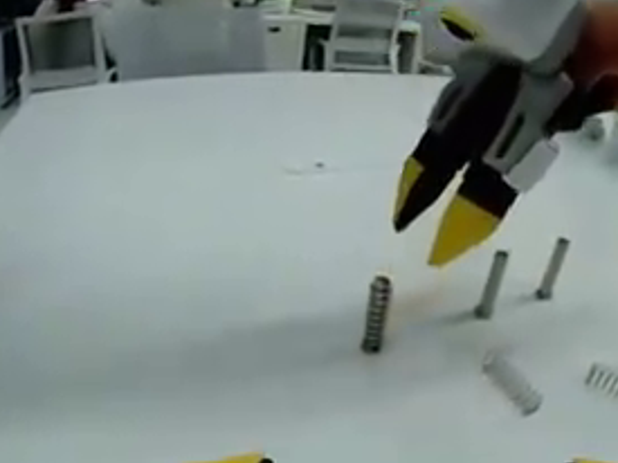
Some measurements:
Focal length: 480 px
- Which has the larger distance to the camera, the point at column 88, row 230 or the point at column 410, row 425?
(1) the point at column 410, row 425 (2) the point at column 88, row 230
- 2
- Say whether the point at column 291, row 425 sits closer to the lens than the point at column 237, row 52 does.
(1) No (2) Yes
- 2
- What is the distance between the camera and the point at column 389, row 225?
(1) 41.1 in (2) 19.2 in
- 2
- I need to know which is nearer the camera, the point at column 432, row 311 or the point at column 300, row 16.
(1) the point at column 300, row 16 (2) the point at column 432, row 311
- 2
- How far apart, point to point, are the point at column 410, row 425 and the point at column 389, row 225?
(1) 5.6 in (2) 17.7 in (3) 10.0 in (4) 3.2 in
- 3
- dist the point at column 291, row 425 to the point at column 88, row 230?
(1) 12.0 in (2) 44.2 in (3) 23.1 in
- 1
